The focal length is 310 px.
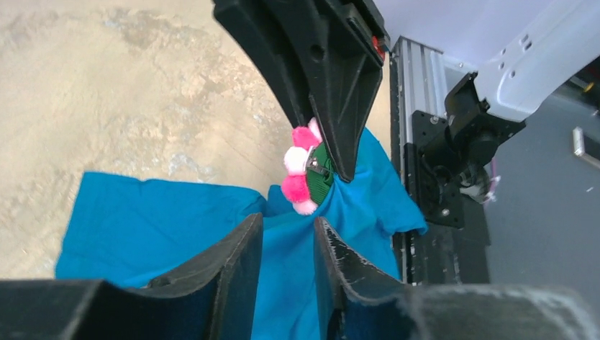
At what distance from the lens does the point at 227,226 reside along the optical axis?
351 mm

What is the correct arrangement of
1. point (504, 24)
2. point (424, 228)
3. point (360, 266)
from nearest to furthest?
point (360, 266) → point (424, 228) → point (504, 24)

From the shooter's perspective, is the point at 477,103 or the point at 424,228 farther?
the point at 424,228

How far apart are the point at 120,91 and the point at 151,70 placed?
0.054 m

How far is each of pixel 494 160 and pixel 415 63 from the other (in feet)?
0.768

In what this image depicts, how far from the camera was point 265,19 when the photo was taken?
172mm

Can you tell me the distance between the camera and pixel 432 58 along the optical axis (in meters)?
0.627

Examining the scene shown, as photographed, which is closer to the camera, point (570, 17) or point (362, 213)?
point (570, 17)

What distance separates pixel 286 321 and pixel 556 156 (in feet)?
1.909

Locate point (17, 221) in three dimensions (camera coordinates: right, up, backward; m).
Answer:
(-0.272, -0.050, -0.299)

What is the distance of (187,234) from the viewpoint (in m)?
0.334

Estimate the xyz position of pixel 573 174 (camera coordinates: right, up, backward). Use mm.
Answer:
(501, -9, -556)

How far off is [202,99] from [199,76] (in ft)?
0.142

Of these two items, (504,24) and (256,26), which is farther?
(504,24)

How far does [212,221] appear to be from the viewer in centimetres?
34.8

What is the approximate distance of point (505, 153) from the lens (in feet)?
1.761

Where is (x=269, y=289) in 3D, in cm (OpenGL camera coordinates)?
(-3.2, -12.6, -32.8)

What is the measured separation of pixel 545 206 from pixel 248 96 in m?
0.506

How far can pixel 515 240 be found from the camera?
0.447 metres

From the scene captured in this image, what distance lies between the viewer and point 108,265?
0.981ft

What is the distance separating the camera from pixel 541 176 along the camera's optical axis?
0.531m

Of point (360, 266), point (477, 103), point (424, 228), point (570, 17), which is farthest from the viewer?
point (424, 228)

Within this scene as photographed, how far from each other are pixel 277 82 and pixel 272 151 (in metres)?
0.232
